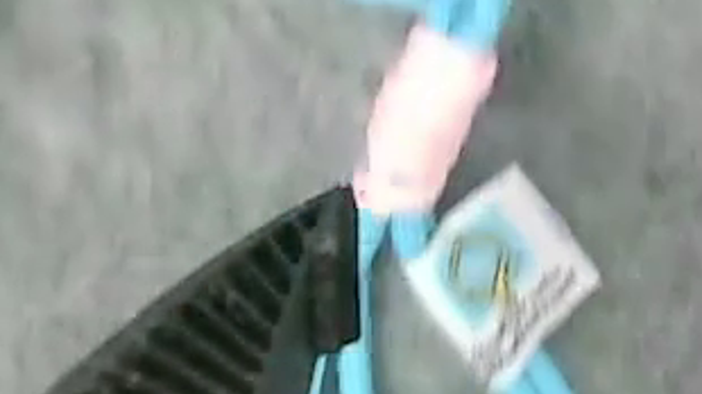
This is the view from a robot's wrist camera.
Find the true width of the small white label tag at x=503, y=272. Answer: It's about 3.0 centimetres across.
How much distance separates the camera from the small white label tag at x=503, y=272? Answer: 19.1 centimetres.
